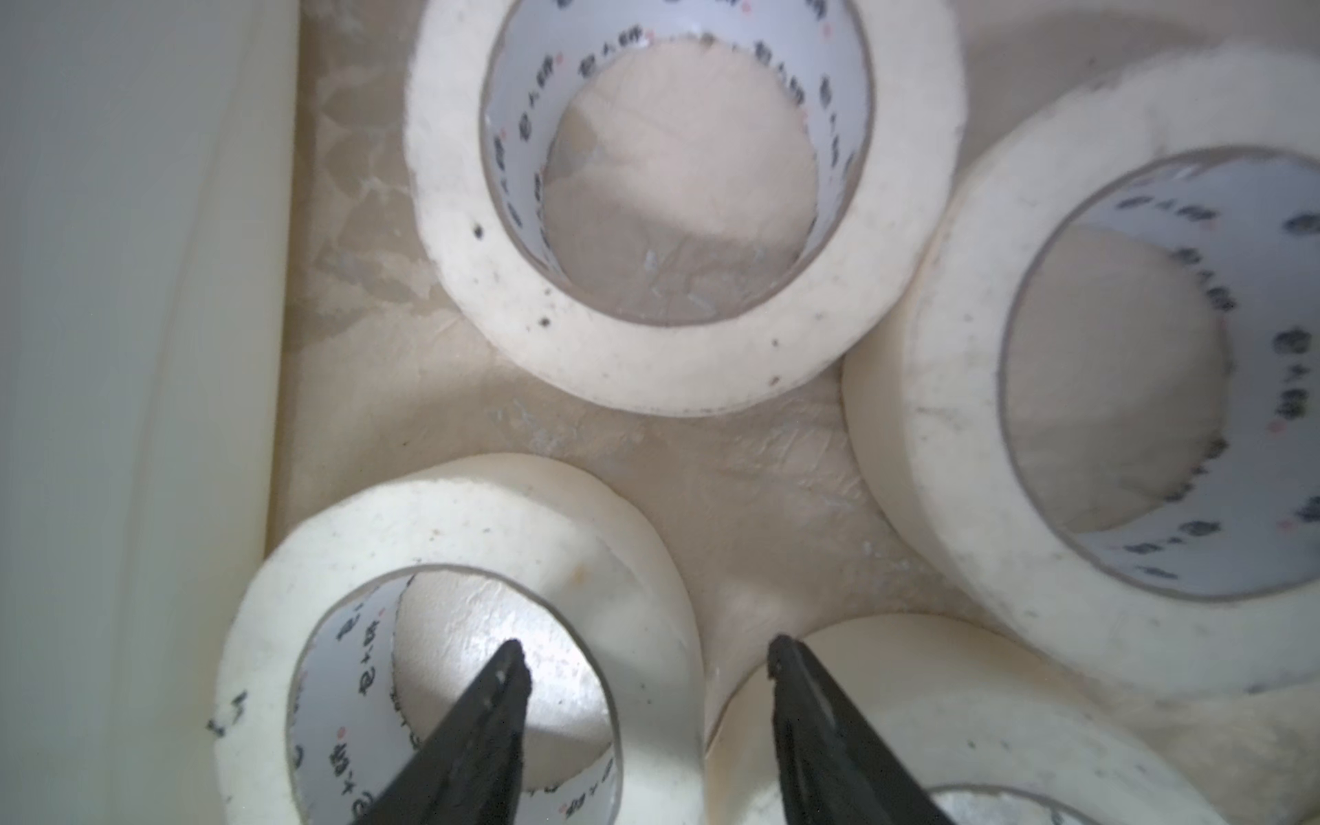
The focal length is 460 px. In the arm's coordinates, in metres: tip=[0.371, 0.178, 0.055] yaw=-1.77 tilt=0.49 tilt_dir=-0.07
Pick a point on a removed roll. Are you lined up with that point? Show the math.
Removed roll: pixel (868, 58)
Where the gripper would land: (656, 659)
Error right in the picture ≈ 0.042 m
Error up in the picture ≈ 0.116 m
Picture right, in the arm's axes = (cos(yaw), sin(yaw)) = (cos(-1.77), sin(-1.77)) = (-0.198, -0.980)
Picture up, in the arm's axes = (-sin(yaw), cos(yaw)) = (0.980, -0.198)
Move = error right * picture right + error up * picture up = 0.042 * (-0.198, -0.980) + 0.116 * (0.980, -0.198) = (0.105, -0.064) m
Target = tip + move = (0.371, 0.178) + (0.105, -0.064) = (0.476, 0.114) m
Length of the move = sqrt(0.105^2 + (-0.064)^2) = 0.123 m
Lined up (within 0.02 m)? 0.123 >= 0.02, so no
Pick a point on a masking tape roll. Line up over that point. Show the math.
Masking tape roll: pixel (1171, 603)
Where the gripper would land: (656, 659)
Error right in the picture ≈ 0.101 m
Error up in the picture ≈ 0.015 m
Picture right, in the arm's axes = (cos(yaw), sin(yaw)) = (cos(-1.77), sin(-1.77)) = (-0.198, -0.980)
Picture up, in the arm's axes = (-sin(yaw), cos(yaw)) = (0.980, -0.198)
Move = error right * picture right + error up * picture up = 0.101 * (-0.198, -0.980) + 0.015 * (0.980, -0.198) = (-0.005, -0.102) m
Target = tip + move = (0.371, 0.178) + (-0.005, -0.102) = (0.366, 0.076) m
Length of the move = sqrt((-0.005)^2 + (-0.102)^2) = 0.102 m
Lined up to begin with (within 0.02 m)? 0.102 >= 0.02, so no
